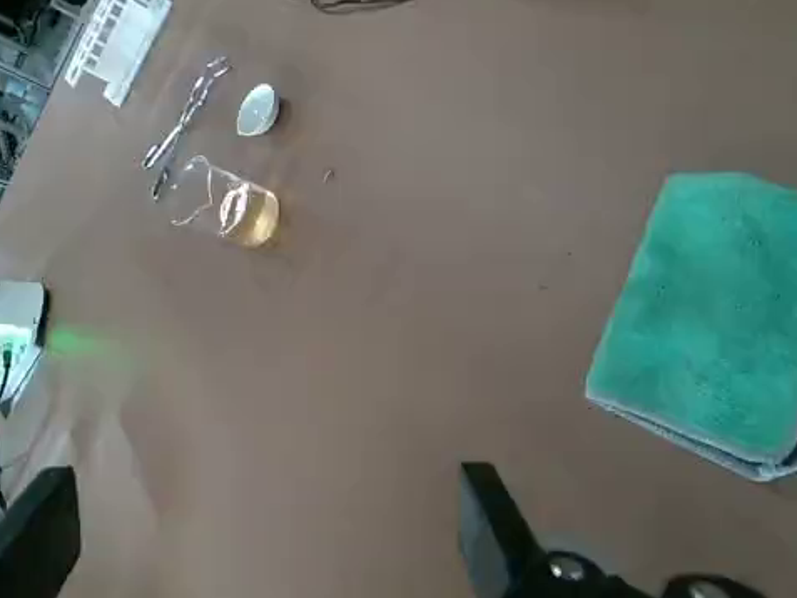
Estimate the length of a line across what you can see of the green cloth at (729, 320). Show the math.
Actual span ≈ 14.1 cm
Opposite edges: (690, 438), (774, 186)
Span in the image = √((774 − 690)² + (438 − 186)²) = 266 px
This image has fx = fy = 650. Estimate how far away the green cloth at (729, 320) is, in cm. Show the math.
Distance from the camera = focal length × actual span ÷ span in the image = 650 × 14.1 ÷ 266 = 34.5 cm
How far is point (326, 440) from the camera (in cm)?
55.7
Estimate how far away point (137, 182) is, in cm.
103.9
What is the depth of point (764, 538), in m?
0.315
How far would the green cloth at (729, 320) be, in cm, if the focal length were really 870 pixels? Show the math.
Distance from the camera = focal length × actual span ÷ span in the image = 870 × 14.1 ÷ 266 = 46.1 cm
